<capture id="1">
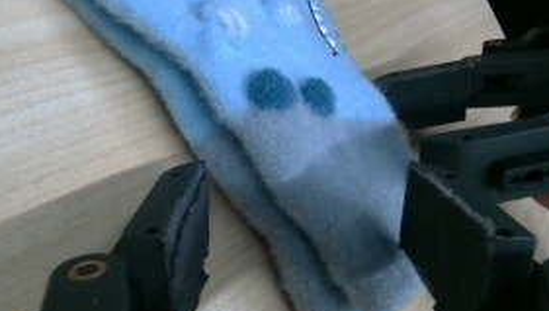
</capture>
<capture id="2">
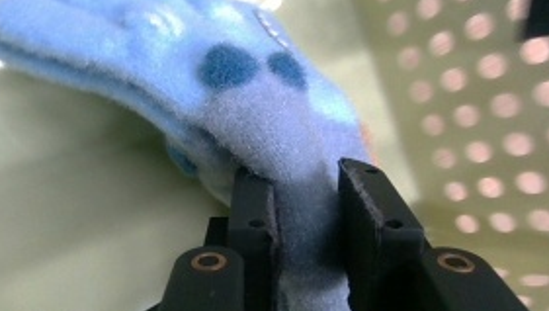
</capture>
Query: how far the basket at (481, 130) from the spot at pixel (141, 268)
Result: Approx. 13.5 centimeters
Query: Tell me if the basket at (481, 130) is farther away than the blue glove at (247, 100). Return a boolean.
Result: True
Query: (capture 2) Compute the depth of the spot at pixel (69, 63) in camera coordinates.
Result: Approx. 8.9 centimeters
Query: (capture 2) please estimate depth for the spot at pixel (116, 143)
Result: Approx. 13.9 centimeters
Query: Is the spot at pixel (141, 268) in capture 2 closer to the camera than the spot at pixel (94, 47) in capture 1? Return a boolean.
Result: False
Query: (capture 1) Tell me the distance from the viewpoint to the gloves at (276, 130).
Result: Approx. 10.9 centimeters
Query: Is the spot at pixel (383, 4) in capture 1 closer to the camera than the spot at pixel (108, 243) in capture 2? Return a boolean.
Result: False
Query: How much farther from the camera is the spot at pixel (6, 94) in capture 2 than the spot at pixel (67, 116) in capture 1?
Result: 3.0 centimeters
